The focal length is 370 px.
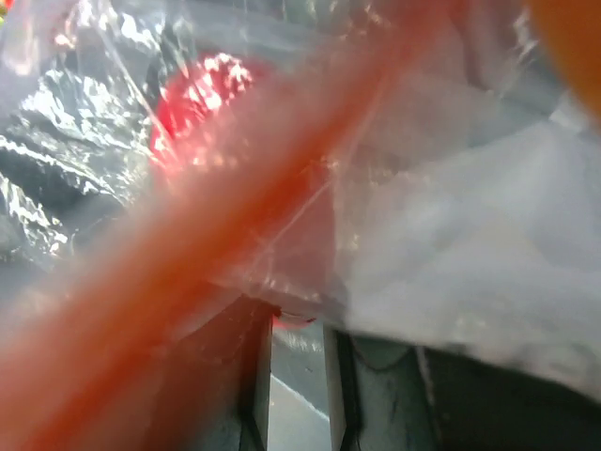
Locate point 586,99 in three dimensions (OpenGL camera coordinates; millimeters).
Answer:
(128, 59, -165)

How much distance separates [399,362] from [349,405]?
25 millimetres

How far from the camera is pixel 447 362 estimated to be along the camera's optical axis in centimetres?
3.3

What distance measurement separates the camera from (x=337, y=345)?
7.8cm

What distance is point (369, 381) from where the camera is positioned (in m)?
0.04

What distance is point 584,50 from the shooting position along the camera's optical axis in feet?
0.52

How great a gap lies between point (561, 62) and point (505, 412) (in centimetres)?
19.1

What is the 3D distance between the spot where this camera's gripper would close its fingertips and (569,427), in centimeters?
12.2

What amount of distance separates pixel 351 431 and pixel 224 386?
0.073ft

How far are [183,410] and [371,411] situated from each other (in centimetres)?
1.8

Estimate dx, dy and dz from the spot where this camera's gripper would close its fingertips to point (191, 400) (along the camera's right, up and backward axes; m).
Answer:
(-0.008, 0.005, 0.118)

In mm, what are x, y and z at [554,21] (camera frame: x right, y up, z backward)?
(111, 92, -161)

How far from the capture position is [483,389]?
0.03 m

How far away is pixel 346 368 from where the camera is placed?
0.04 metres

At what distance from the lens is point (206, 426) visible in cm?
3.6

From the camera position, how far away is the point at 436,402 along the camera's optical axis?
3.1cm

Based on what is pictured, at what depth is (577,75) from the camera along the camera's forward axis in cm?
16.4

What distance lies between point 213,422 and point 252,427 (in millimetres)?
22

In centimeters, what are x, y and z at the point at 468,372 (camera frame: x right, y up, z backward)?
(1.6, -1.4, -3.5)
